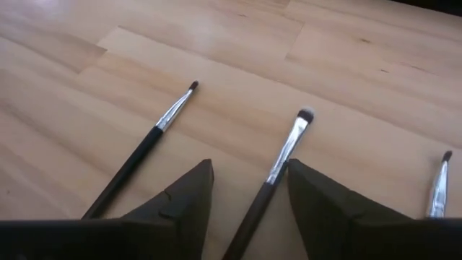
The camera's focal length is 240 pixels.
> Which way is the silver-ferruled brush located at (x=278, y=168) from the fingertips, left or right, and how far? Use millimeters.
right by 7
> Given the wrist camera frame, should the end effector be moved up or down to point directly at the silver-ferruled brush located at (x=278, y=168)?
up
